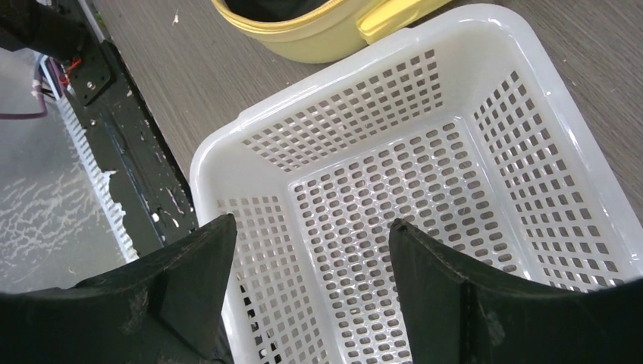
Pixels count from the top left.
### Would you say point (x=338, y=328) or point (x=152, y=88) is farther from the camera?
Of the two, point (x=338, y=328) and point (x=152, y=88), the farther is point (x=152, y=88).

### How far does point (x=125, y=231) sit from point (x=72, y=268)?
As the crow flies, point (x=72, y=268) to point (x=125, y=231) is 114 mm.

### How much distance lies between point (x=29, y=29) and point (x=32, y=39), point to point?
The direct distance between point (x=29, y=29) and point (x=32, y=39) works out to 15 mm.

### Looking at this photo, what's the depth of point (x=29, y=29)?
Point (x=29, y=29) has a depth from the camera of 408 mm.

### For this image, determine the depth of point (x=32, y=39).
The estimated depth of point (x=32, y=39) from the camera is 420 mm.

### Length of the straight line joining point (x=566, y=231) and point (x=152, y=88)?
Measured point to point, point (x=566, y=231) and point (x=152, y=88) are 475 mm apart.

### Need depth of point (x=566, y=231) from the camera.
From the viewpoint of this photo, point (x=566, y=231) is 218 mm away.

